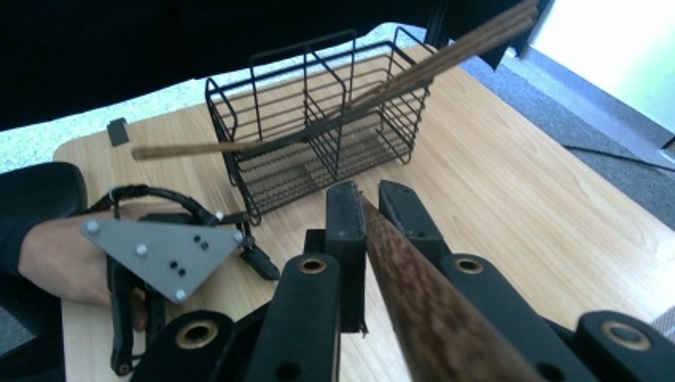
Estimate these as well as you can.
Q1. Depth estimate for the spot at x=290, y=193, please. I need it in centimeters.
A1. Somewhere near 40.0 cm.

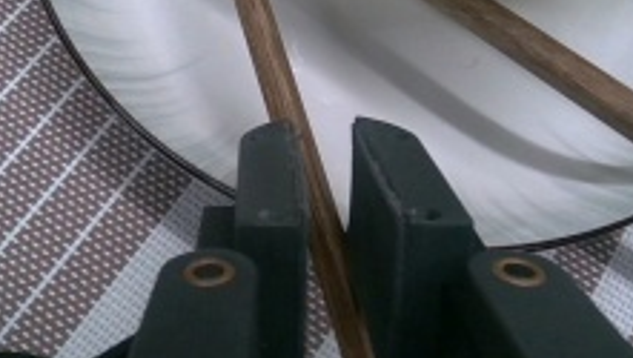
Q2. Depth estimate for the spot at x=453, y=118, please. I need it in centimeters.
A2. Somewhere near 14.9 cm.

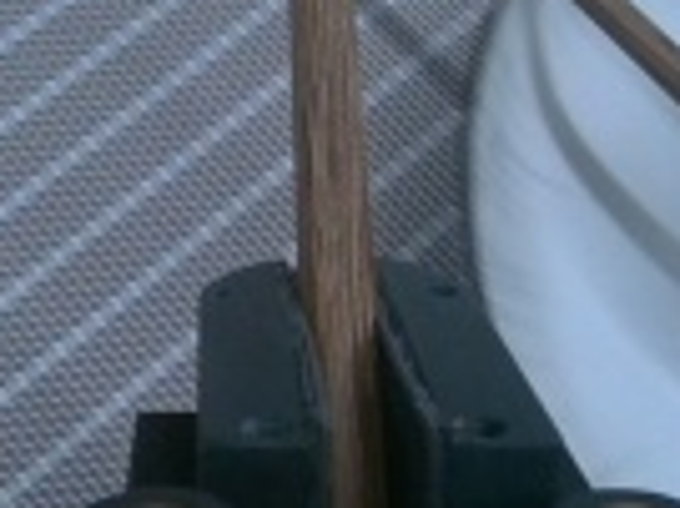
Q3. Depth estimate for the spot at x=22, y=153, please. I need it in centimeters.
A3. Somewhere near 18.7 cm.

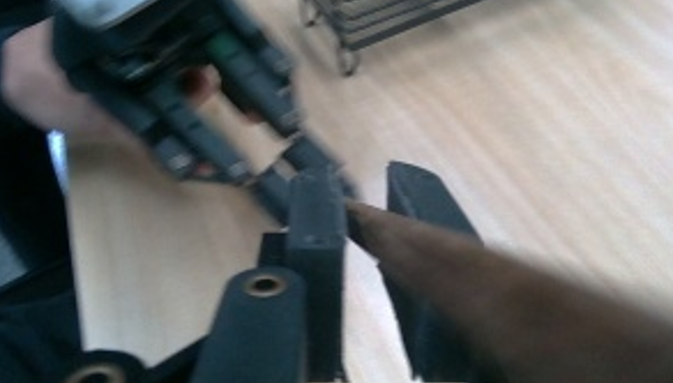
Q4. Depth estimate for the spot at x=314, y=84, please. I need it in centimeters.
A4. Somewhere near 32.6 cm.

